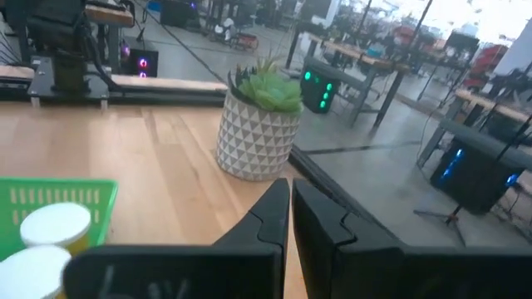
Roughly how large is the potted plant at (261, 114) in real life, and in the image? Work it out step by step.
True size ≈ 20.8 cm
Edges: (250, 179), (271, 56)
Apparent size = √((271 − 250)² + (179 − 56)²) = 125 px
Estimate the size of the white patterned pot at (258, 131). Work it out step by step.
True size ≈ 12.3 cm
Edges: (219, 128), (289, 151)
Apparent size = √((289 − 219)² + (151 − 128)²) = 74 px
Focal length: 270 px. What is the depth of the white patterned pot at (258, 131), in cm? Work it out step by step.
Depth = focal length × true size / apparent size = 270 × 12.3 / 74 = 44.9 cm
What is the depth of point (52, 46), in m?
0.469
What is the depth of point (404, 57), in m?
3.623
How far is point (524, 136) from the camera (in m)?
2.526
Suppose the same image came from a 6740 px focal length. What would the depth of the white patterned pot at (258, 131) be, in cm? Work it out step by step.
Depth = focal length × true size / apparent size = 6740 × 12.3 / 74 = 1120.3 cm
